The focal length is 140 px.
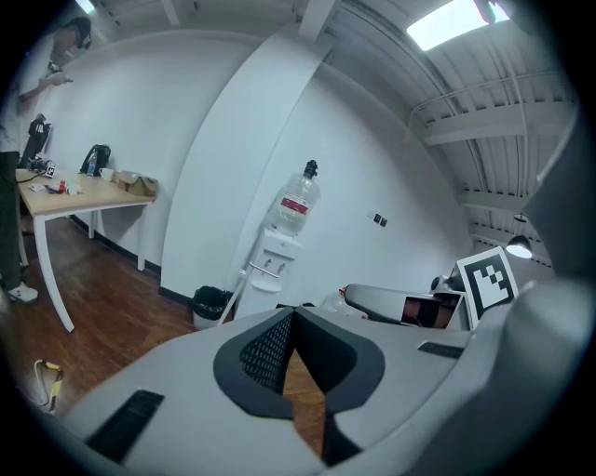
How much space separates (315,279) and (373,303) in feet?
4.627

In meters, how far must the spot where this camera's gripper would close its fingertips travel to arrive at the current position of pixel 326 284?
1.554

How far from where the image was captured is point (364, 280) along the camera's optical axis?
1665 millimetres

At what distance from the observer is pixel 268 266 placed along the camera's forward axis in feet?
3.332

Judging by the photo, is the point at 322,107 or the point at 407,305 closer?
the point at 407,305

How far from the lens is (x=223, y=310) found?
32.66 inches

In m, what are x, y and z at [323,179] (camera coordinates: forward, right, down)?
(1.253, 0.266, -0.495)

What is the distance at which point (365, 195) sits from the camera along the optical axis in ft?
4.578

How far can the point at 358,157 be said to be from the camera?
128.2 centimetres

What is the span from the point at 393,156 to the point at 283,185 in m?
1.407

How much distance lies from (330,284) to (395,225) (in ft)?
3.730

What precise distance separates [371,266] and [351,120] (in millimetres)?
1709

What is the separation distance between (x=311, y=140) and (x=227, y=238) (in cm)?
110.1

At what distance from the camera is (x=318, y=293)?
1.525 m

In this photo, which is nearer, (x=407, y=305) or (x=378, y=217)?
(x=407, y=305)

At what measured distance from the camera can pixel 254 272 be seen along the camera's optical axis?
39.50 inches

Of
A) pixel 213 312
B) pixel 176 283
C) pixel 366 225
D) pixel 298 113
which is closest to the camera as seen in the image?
pixel 213 312

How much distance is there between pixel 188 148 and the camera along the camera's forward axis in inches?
35.89

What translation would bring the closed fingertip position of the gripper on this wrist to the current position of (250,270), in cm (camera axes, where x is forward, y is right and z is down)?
(41.0, -17.8, 9.1)

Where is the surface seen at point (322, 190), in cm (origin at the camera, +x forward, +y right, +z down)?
(127.2, 25.8, -40.1)

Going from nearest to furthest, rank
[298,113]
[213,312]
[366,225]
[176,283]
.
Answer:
[213,312] < [176,283] < [298,113] < [366,225]

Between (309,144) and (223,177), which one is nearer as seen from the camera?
(223,177)

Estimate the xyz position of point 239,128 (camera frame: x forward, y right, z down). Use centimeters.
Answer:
(80.0, -37.9, -71.6)

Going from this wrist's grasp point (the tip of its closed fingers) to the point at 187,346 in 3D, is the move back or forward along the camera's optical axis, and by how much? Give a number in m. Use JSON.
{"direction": "back", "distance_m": 0.060}

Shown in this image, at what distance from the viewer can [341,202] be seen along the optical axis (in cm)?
134.4

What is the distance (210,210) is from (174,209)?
0.914 feet

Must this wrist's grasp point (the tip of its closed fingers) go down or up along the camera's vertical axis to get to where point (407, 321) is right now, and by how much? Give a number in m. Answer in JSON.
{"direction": "down", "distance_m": 0.037}
